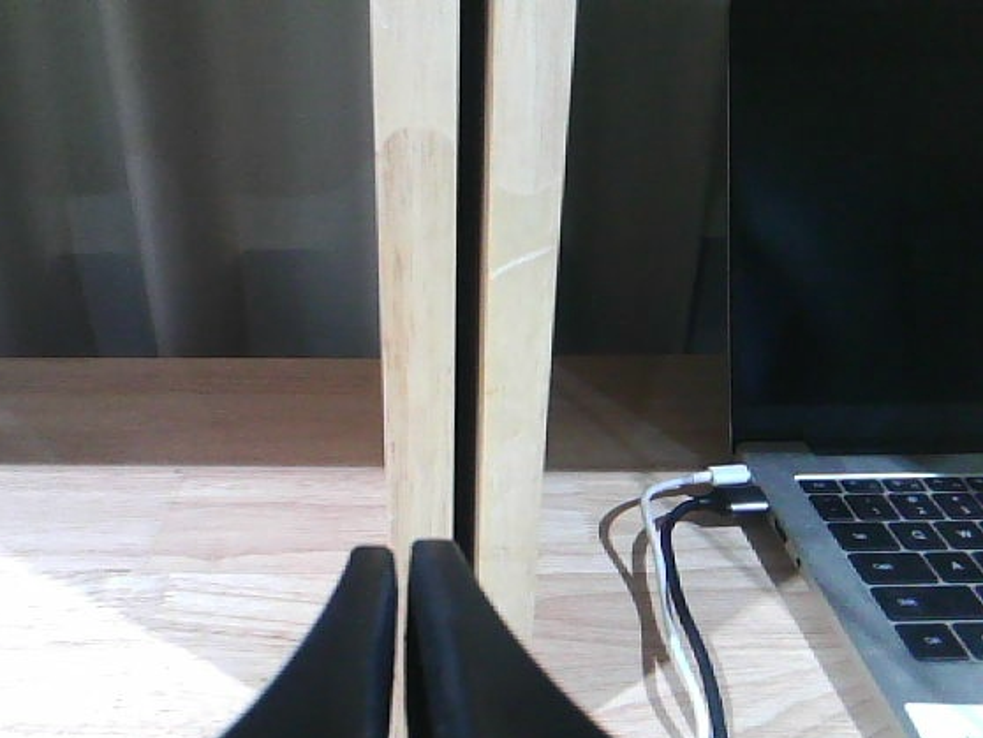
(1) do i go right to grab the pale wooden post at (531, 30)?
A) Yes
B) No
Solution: A
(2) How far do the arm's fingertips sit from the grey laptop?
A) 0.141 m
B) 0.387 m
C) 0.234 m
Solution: B
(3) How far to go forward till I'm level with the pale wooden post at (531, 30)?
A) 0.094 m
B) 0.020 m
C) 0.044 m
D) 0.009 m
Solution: A
